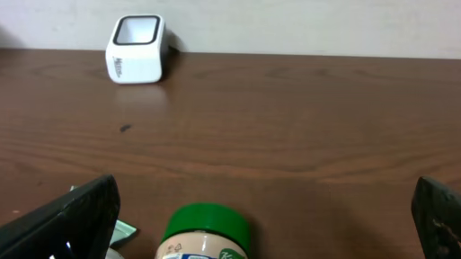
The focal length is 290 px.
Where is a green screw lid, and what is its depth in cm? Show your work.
Location: (208, 217)
Edges: (170, 219), (249, 231)
Size in the image = sqrt((249 - 170)^2 + (231 - 219)^2) = 80 px
Real size: about 5.9 cm
Depth = focal length * real size / size in the image = 290 * 5.9 / 80 = 21.4 cm
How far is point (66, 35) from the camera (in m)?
0.624
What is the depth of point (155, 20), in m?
0.539
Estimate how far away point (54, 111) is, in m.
0.429
